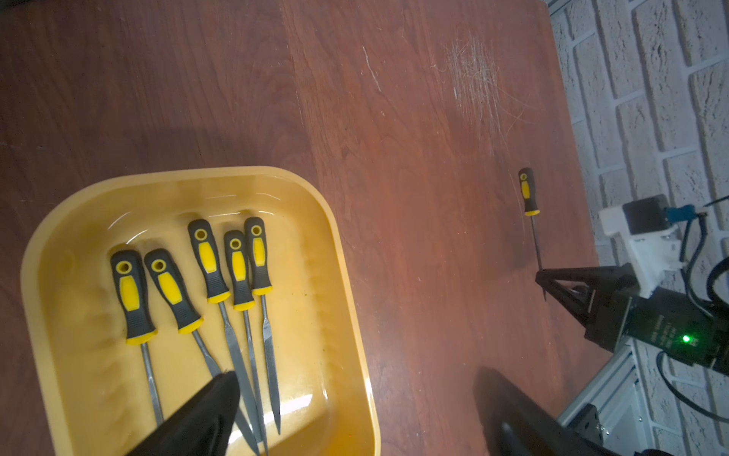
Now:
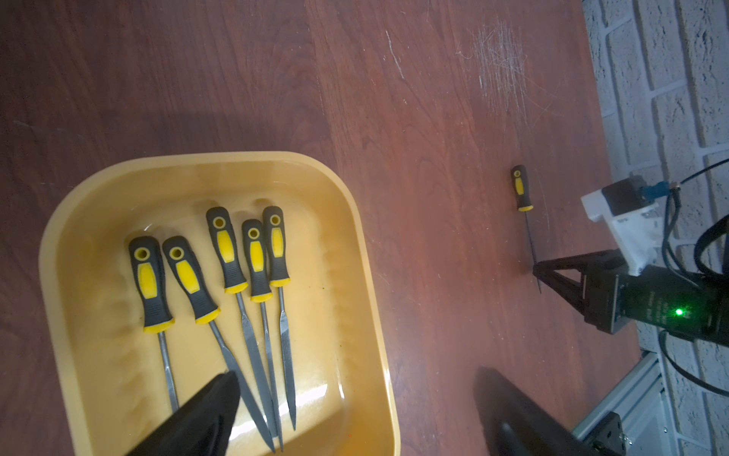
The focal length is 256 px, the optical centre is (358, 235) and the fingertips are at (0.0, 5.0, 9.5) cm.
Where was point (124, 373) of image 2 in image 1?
[107, 385]
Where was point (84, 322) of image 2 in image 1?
[66, 335]
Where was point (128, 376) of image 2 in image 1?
[111, 387]
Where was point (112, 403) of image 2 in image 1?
[94, 414]
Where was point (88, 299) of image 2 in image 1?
[70, 313]
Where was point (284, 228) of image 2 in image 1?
[265, 238]
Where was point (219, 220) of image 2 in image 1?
[200, 232]
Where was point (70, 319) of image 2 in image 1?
[52, 333]
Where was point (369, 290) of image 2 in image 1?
[348, 297]
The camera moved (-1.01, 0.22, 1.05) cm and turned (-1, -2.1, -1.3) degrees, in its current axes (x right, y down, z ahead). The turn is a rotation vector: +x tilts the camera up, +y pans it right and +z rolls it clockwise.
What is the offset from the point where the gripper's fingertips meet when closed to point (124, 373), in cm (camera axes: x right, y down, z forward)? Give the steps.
Same point in image 1: (107, 385)
Lens distortion: small
Corrected for the turn = (107, 385) rotated by (1, 2.1, 1.3) degrees = (124, 369)
Parallax in y = 369 - 373 = -4 px, too small to triangulate
Depth ≈ 16.0 cm
Right of the camera ≈ -14.7 cm
Down from the camera ≈ 8.1 cm
From the fingertips = (right, down, depth) - fingertips = (-14.7, 8.1, 16.0) - (0.0, 5.0, 9.5) = (-14.7, 3.1, 6.5) cm
Between the fingers? no
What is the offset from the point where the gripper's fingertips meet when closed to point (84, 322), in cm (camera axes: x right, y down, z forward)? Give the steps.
Same point in image 1: (66, 335)
Lens distortion: small
Corrected for the turn = (66, 335) rotated by (1, 2.1, 1.3) degrees = (86, 320)
Parallax in x = 86 - 84 = 2 px, too small to triangulate
Depth ≈ 13.4 cm
Right of the camera ≈ -14.4 cm
Down from the camera ≈ 4.3 cm
From the fingertips = (right, down, depth) - fingertips = (-14.4, 4.3, 13.4) - (0.0, 5.0, 9.5) = (-14.4, -0.7, 3.9) cm
Between the fingers? no
